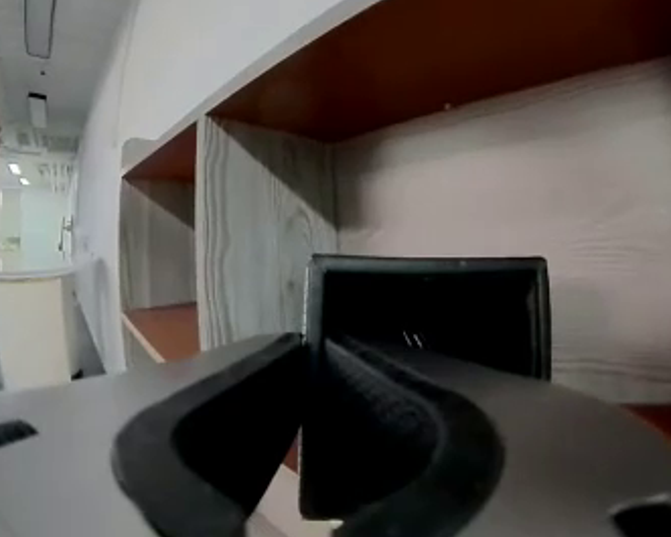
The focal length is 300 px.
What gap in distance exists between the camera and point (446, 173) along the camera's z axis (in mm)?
208

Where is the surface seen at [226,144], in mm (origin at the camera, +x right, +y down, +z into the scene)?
(-76, -83, 191)

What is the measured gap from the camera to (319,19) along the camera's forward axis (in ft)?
0.334

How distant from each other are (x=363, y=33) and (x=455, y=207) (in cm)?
14.0

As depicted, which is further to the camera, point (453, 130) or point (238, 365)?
point (453, 130)

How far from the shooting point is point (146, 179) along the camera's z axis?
0.406 m

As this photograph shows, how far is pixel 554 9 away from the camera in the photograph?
0.265 ft

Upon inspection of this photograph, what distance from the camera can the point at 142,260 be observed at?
42.1 centimetres

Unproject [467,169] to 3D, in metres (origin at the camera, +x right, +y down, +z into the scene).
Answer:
(0.094, -0.066, 0.198)

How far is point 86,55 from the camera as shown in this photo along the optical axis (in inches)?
75.87

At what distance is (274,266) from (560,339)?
0.201 metres

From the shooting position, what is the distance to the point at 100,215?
4.551 feet

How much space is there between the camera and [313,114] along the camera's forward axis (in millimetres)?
195

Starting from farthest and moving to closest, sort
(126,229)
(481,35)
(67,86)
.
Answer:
(67,86), (126,229), (481,35)

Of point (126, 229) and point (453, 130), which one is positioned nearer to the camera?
point (453, 130)

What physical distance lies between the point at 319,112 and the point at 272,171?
5.9 centimetres

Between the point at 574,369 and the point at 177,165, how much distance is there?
0.418 m

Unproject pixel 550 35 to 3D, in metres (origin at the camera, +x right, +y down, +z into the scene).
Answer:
(0.105, -0.101, 0.100)

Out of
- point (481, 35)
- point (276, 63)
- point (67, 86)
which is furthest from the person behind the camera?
point (67, 86)

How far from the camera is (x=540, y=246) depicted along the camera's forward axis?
0.177m

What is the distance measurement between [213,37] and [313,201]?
1.446ft

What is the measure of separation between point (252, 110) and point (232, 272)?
112 mm

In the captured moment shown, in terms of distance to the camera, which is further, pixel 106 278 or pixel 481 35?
pixel 106 278
